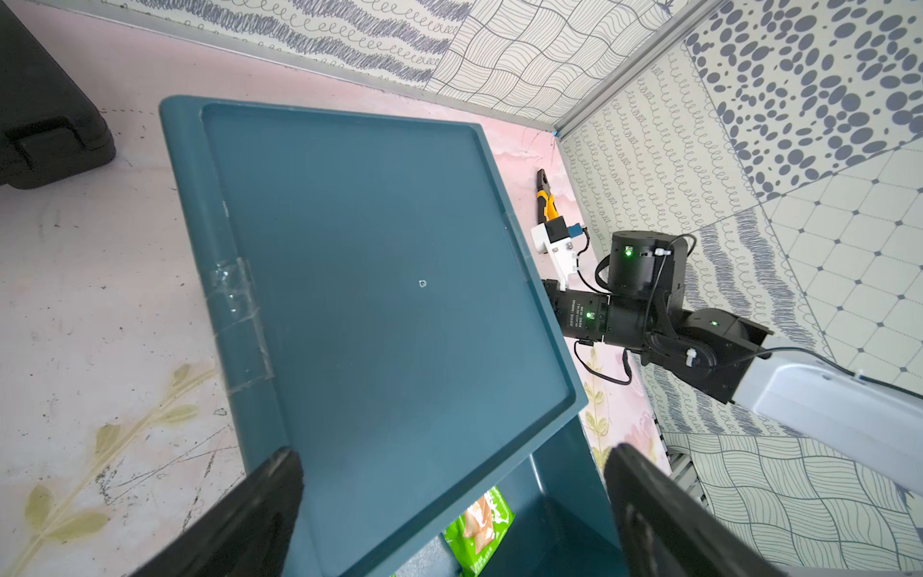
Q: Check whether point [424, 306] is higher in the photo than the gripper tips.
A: Yes.
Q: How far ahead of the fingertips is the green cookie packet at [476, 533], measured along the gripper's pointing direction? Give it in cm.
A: 5.2 cm.
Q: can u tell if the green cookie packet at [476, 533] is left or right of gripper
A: Right.
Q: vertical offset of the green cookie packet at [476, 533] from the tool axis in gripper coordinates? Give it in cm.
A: Down 13.6 cm.
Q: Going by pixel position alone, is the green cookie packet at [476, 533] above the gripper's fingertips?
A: No.
